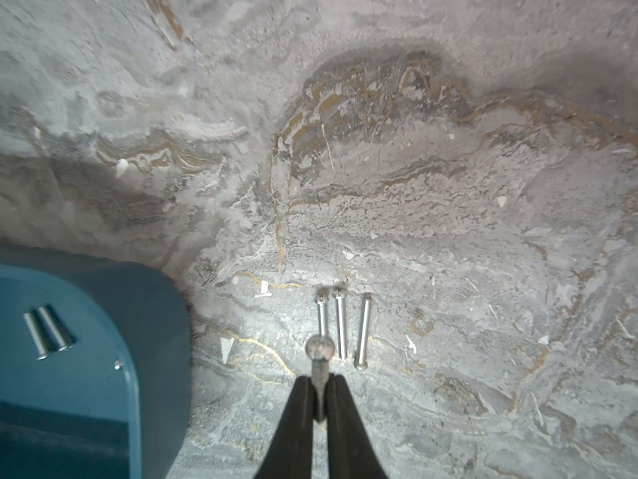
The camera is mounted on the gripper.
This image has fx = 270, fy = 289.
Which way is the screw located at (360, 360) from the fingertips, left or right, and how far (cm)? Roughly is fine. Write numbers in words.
Two centimetres to the right.

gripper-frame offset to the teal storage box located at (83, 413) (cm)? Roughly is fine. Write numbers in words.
Eighteen centimetres to the left, eleven centimetres down, six centimetres forward.

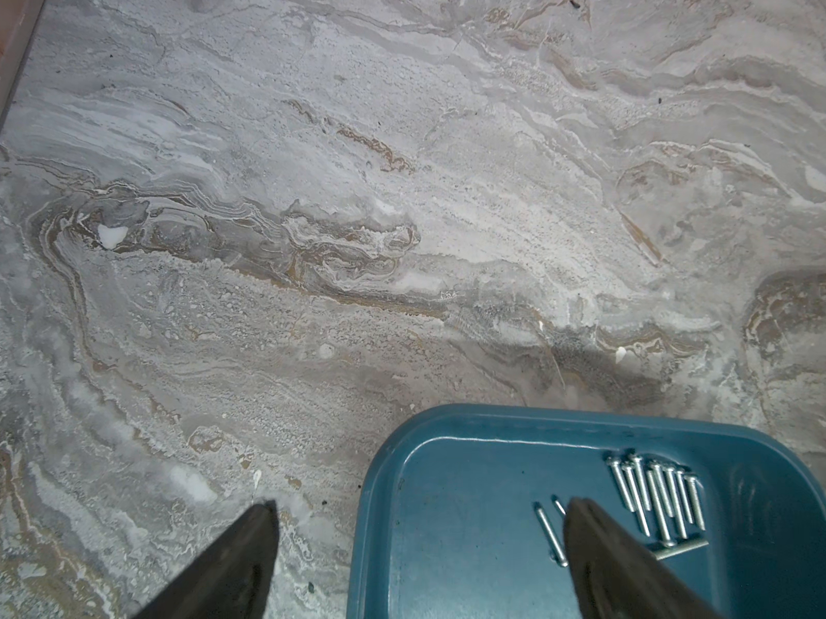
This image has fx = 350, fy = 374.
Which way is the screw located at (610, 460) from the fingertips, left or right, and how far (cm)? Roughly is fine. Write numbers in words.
Thirteen centimetres to the right.

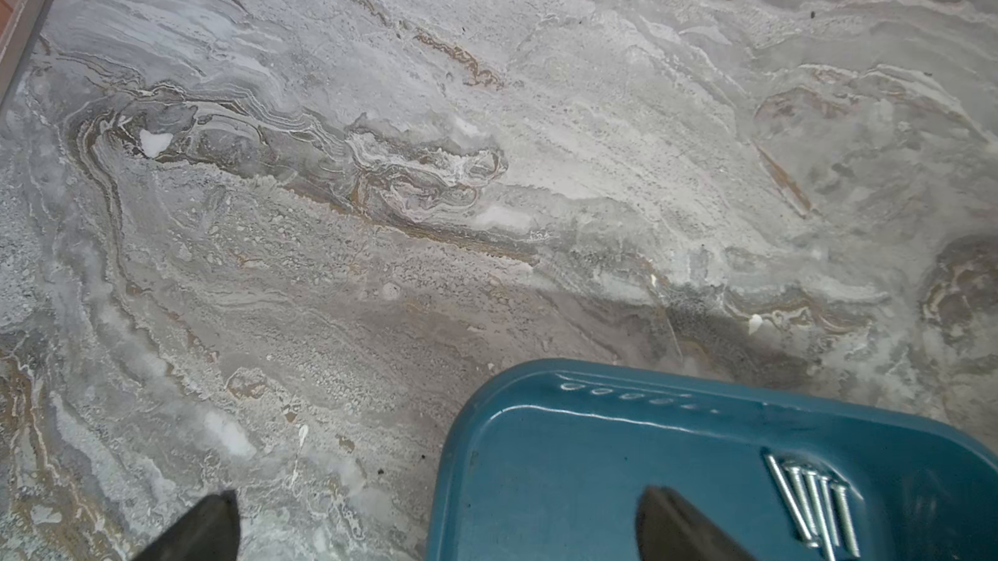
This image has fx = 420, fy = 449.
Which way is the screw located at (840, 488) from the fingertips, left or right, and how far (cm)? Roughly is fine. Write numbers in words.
Twenty-one centimetres to the right.

